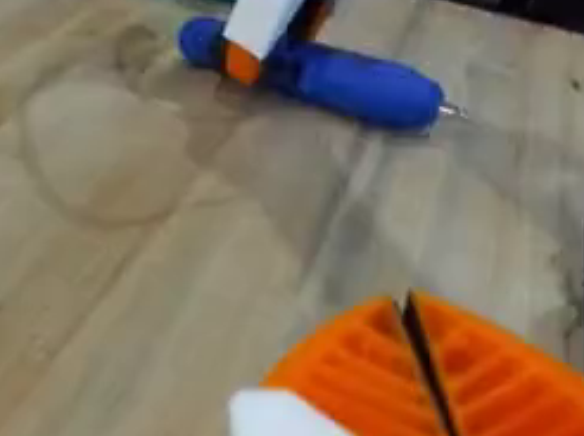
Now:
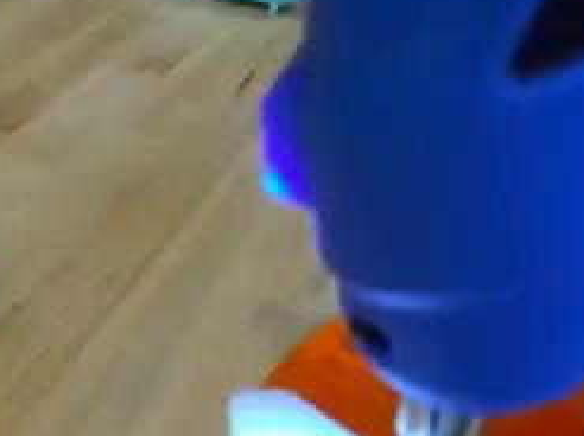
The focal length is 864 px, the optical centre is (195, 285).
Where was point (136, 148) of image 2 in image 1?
[115, 146]
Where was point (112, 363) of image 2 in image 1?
[92, 364]
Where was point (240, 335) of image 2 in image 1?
[221, 334]
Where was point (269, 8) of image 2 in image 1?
hidden
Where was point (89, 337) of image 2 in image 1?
[68, 338]
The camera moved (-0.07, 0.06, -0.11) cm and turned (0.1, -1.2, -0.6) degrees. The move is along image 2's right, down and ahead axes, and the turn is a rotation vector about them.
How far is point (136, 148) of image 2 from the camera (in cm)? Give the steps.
Match in image 1: (115, 146)
Lens distortion: small
Corrected for the turn = (115, 146) rotated by (-0.1, 1.2, 0.6) degrees = (135, 147)
Disparity in x = 135 - 136 = -1 px, too small to triangulate
Depth by eye: about 57.0 cm
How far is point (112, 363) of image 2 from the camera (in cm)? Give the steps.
Match in image 1: (92, 364)
Lens distortion: small
Corrected for the turn = (92, 364) rotated by (-0.1, 1.2, 0.6) degrees = (109, 364)
Disparity in x = 109 - 112 = -3 px, too small to triangulate
Depth by eye: about 40.5 cm
